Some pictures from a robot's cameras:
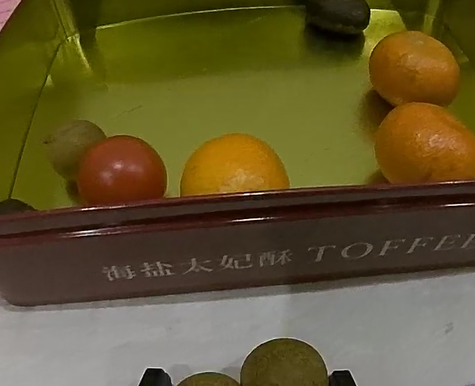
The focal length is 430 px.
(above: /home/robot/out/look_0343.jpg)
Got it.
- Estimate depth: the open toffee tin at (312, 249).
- 0.121 m
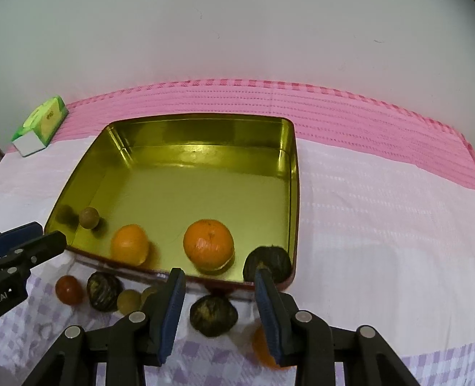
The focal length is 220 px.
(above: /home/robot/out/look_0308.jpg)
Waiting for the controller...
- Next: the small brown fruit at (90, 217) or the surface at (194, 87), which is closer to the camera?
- the small brown fruit at (90, 217)
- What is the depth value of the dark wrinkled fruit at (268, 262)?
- 0.157 m
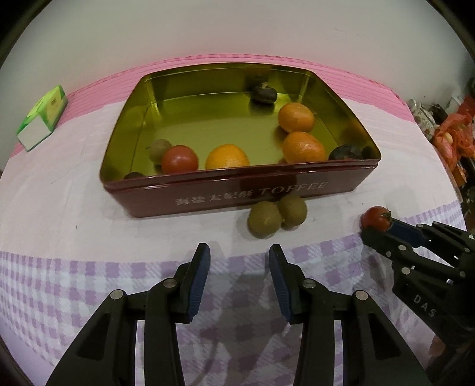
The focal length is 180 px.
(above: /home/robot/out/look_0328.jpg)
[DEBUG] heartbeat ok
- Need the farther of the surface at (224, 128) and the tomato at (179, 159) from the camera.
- the surface at (224, 128)
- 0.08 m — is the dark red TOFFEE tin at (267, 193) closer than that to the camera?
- nope
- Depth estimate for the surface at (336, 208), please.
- 0.157 m
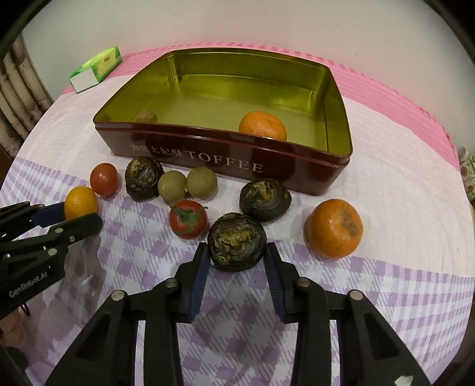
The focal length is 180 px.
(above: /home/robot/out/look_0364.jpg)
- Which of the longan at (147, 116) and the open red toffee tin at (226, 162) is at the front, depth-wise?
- the open red toffee tin
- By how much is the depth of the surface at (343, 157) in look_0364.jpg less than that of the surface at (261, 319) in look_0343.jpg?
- 0.032 m
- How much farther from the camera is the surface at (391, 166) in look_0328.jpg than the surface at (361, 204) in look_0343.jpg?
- 0.089 m
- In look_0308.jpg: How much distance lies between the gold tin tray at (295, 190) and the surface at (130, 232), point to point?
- 0.147 m
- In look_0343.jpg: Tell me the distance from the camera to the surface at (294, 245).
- 0.119 m
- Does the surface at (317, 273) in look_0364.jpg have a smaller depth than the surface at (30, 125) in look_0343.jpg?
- yep
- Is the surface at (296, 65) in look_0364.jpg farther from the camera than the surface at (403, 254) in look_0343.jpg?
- yep
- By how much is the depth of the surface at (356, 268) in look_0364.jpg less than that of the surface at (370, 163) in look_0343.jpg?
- 0.054 m
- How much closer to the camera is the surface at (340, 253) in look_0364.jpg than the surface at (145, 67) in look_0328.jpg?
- 0.177 m
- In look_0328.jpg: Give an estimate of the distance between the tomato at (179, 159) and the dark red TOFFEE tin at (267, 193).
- 0.075 m
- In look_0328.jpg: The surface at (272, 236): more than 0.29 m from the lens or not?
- nope
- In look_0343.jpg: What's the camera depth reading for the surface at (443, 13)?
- 0.232 m
